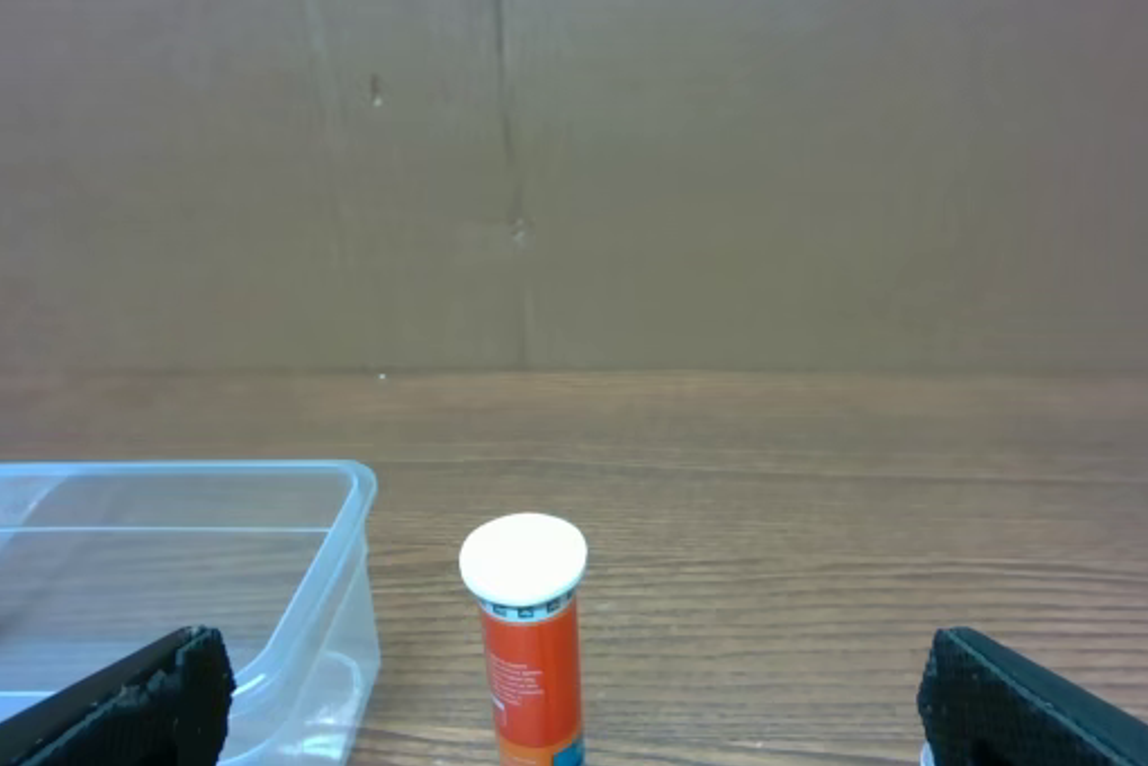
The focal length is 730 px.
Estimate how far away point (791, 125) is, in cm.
53.3
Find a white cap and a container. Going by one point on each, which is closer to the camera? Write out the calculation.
White cap: pixel (523, 553), depth ≈ 19.8 cm
Container: pixel (93, 555), depth ≈ 35.5 cm
Comparison: 19.8 < 35.5
Closer to the camera: white cap
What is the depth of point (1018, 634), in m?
0.34
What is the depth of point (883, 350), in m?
0.60
